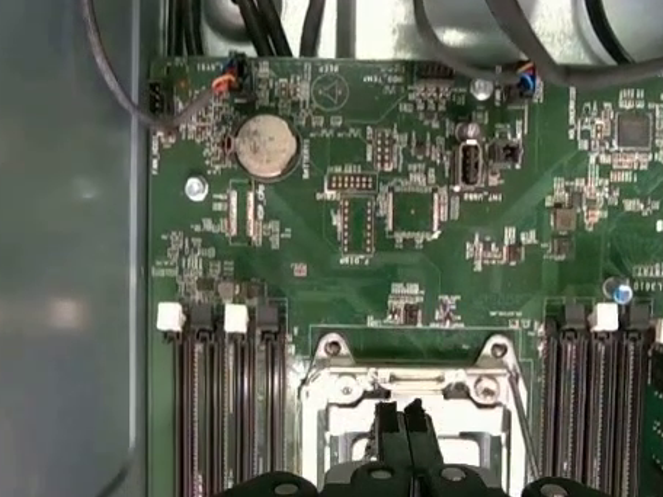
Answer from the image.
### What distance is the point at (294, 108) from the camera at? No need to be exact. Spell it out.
Nineteen centimetres.

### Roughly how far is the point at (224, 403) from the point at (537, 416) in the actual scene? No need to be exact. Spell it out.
Eleven centimetres.

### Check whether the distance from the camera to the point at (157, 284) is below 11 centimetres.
No.

